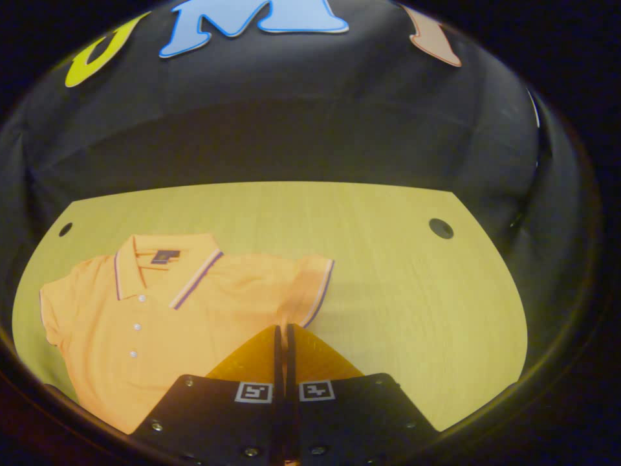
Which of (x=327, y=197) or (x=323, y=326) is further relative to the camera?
(x=327, y=197)

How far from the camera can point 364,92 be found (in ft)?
0.942

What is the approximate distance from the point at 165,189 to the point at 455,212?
66.5cm

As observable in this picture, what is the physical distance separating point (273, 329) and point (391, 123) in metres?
0.424

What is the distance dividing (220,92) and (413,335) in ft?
1.650

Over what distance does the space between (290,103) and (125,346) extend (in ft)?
1.560

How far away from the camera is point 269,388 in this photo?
0.059 meters

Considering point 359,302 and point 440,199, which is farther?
point 440,199

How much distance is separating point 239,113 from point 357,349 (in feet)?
1.432

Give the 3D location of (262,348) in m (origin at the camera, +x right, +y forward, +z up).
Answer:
(-0.026, 0.100, -0.075)

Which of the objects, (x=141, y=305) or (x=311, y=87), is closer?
(x=141, y=305)

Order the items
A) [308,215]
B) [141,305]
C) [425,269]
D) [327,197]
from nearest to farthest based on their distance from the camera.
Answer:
1. [141,305]
2. [425,269]
3. [308,215]
4. [327,197]

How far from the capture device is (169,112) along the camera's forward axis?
0.267 metres

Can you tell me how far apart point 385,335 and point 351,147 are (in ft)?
1.196

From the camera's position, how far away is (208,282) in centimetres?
21.7

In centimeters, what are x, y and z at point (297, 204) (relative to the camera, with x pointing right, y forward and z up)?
(-2.3, 36.1, 5.6)

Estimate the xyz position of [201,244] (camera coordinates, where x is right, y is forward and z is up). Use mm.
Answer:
(-152, 261, -19)

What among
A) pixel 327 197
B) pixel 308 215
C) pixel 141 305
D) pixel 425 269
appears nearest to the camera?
pixel 141 305

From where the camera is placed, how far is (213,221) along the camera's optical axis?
311 millimetres

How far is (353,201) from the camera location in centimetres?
38.1

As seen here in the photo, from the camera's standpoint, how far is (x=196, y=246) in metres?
0.258

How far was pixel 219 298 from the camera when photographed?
0.201 m

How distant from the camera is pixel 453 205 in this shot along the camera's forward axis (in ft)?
1.342
